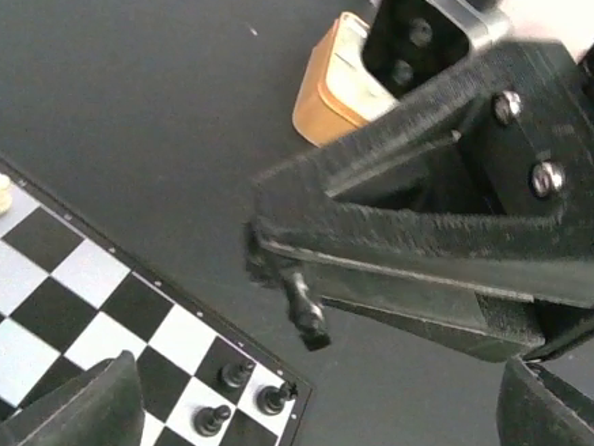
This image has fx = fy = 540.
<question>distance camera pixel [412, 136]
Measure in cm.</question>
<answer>Approximately 12cm.</answer>
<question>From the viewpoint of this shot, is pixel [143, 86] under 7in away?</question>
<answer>No.</answer>
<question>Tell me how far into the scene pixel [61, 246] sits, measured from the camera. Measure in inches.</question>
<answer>Approximately 12in.</answer>
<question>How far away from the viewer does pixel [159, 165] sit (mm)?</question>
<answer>Approximately 398mm.</answer>
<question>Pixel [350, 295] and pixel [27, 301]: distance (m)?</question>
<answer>Approximately 0.21m.</answer>
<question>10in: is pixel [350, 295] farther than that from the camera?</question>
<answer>No.</answer>
